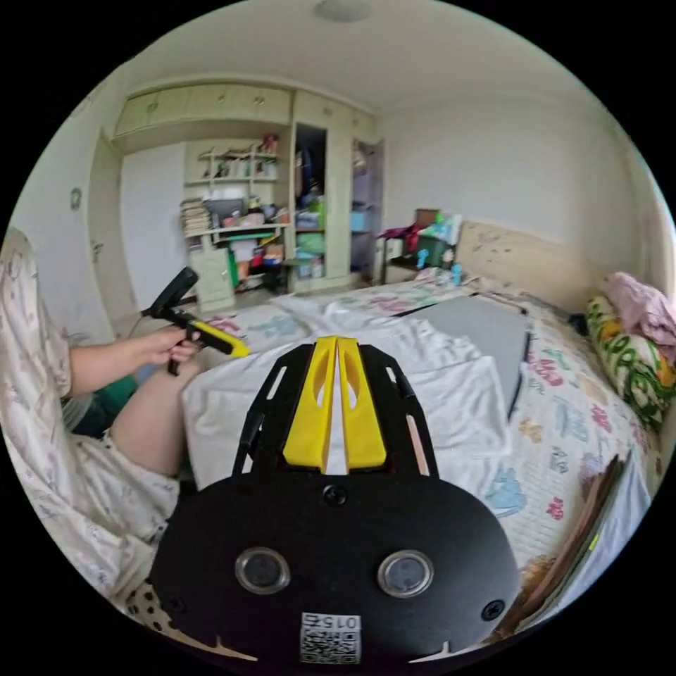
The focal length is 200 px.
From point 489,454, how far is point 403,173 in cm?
383.1

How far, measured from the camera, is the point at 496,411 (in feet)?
1.41

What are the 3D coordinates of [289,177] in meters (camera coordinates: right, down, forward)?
(-0.746, -2.487, 2.301)

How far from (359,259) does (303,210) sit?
1.52m

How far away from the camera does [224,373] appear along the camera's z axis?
21.57 inches

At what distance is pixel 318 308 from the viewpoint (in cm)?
108.6

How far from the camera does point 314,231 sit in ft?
9.85

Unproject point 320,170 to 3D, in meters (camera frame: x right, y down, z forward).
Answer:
(-0.318, -2.805, 2.482)

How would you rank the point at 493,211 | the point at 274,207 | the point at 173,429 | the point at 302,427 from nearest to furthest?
the point at 302,427, the point at 173,429, the point at 493,211, the point at 274,207

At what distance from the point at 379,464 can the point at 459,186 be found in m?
3.40

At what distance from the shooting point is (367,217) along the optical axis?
333.0 centimetres

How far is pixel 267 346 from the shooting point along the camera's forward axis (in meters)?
0.73

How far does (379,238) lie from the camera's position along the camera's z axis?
280.6 cm

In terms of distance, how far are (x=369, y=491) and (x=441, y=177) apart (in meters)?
3.56

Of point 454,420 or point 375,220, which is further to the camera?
point 375,220

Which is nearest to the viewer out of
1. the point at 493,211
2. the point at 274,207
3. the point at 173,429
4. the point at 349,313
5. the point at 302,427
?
the point at 302,427

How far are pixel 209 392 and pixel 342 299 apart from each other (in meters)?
0.98

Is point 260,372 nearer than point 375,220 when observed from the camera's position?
Yes

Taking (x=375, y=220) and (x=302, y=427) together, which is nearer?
(x=302, y=427)

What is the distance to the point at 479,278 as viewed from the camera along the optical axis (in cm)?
187.4

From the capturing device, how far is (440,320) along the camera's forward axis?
38.62 inches

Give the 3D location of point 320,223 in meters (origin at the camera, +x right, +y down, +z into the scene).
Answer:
(-0.316, -2.001, 2.958)

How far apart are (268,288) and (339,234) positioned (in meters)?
1.56
